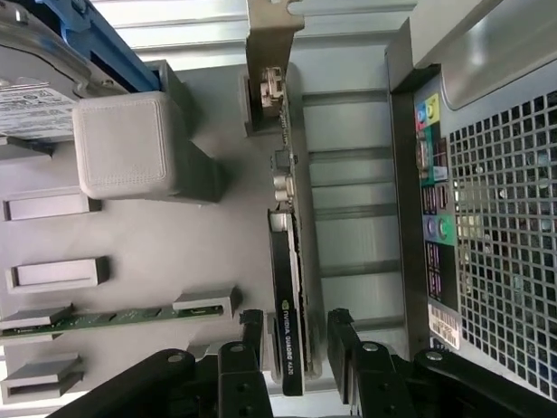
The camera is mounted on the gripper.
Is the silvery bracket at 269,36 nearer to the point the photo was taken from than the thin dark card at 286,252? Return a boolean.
true
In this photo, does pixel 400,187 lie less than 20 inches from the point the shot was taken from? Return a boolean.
true
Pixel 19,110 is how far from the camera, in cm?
16.3 centimeters
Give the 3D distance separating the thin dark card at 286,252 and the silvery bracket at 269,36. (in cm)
9.0 centimeters
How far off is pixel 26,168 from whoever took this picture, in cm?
23.7 centimeters
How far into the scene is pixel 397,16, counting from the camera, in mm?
247 millimeters
